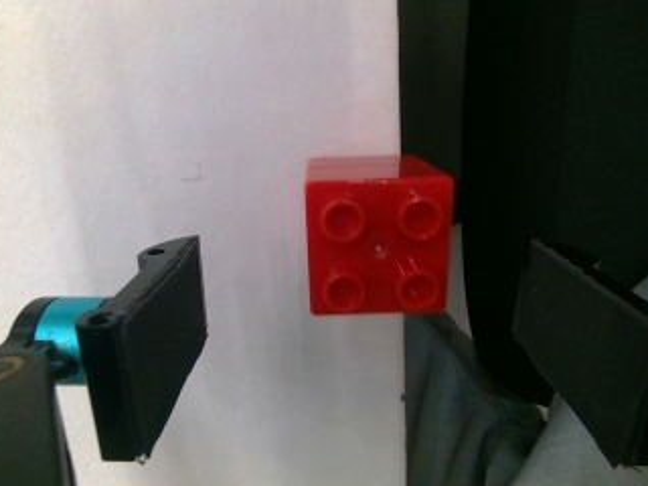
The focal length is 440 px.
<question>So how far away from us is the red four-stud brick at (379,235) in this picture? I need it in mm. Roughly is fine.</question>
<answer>The red four-stud brick at (379,235) has a depth from the camera of 92mm.</answer>
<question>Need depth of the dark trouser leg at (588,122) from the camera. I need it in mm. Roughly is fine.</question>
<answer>The camera sees the dark trouser leg at (588,122) at a depth of 230mm.</answer>
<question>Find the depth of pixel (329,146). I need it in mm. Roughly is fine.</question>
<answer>From the lens, pixel (329,146) is about 127mm away.</answer>
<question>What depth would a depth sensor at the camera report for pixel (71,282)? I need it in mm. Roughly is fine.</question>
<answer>The distance from the camera to pixel (71,282) is 142mm.</answer>
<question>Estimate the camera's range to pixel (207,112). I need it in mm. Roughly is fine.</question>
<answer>The z-distance from the camera to pixel (207,112) is 126mm.</answer>
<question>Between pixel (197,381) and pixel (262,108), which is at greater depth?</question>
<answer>Comparing pixel (197,381) with pixel (262,108), the object at greater depth is pixel (197,381).</answer>
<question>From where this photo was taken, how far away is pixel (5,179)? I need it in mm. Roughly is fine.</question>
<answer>Pixel (5,179) is at a depth of 133mm.</answer>
